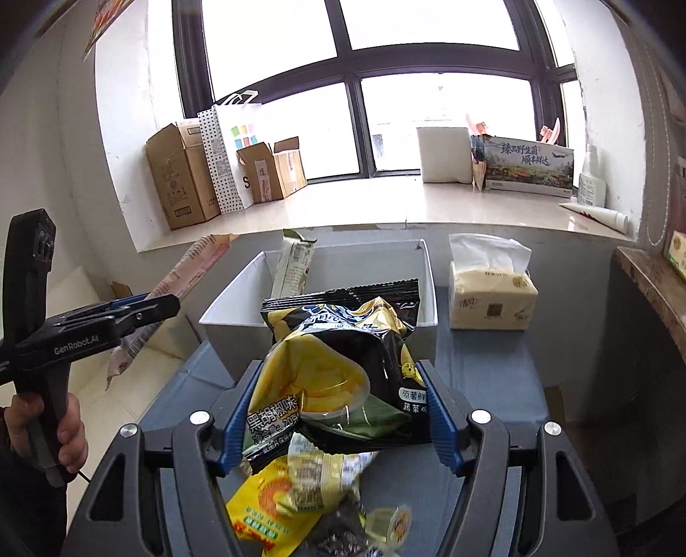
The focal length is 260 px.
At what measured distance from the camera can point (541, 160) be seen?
0.491m

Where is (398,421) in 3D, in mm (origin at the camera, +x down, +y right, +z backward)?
(48, 24, -92)

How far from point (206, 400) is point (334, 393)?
338mm

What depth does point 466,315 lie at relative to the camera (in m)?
0.359

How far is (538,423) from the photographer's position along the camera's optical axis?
0.710 feet

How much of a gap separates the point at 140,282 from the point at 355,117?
1.058 meters

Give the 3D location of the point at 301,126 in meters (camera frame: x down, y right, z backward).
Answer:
(-0.692, -0.148, -0.902)

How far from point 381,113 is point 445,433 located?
40.55 inches

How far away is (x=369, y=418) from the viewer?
91mm

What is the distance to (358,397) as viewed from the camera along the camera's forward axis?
95 millimetres

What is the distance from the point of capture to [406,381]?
96 millimetres

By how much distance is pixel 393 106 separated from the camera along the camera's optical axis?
0.766 m

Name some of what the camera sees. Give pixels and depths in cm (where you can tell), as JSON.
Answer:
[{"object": "blue table", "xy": [484, 372], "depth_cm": 30.3}, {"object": "open white box", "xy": [427, 293]}, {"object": "tissue pack", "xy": [491, 295], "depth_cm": 32.9}]

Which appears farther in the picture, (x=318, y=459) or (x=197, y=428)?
(x=318, y=459)

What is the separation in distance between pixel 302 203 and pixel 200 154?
436 millimetres

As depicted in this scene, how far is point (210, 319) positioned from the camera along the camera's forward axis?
0.326 metres

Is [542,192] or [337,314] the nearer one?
[337,314]

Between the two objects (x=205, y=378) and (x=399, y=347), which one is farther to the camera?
(x=205, y=378)
